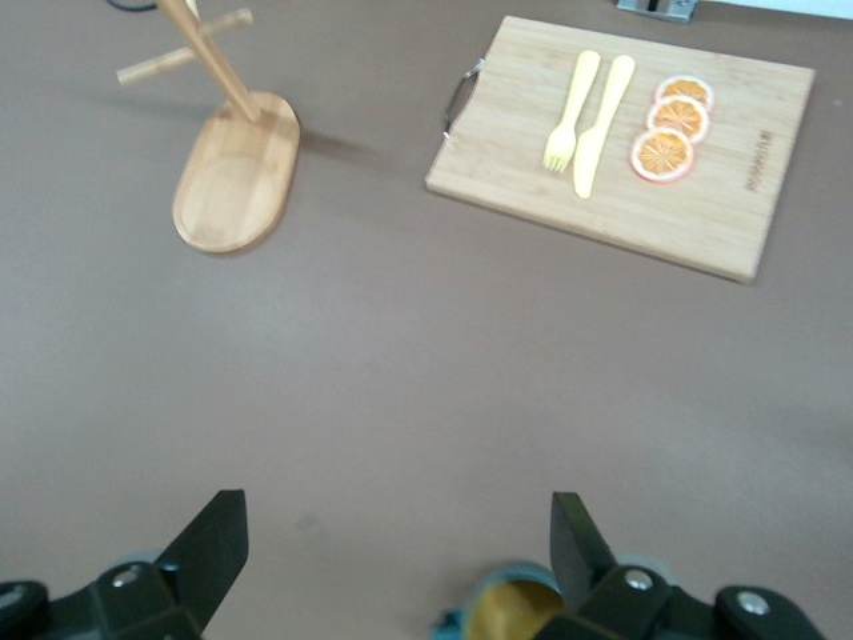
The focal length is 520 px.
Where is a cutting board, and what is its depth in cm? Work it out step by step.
Position in the image: (707, 220)
Edge pixels: (474, 88), (783, 178)
Span in the image = sqrt((783 - 474)^2 + (178 - 88)^2) = 322 px
Actual span ≈ 32.5 cm
Distance = focal length * actual span / span in the image = 520 * 32.5 / 322 = 52.5 cm
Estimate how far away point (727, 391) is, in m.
0.451
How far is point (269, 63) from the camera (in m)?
0.672
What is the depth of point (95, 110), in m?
0.704
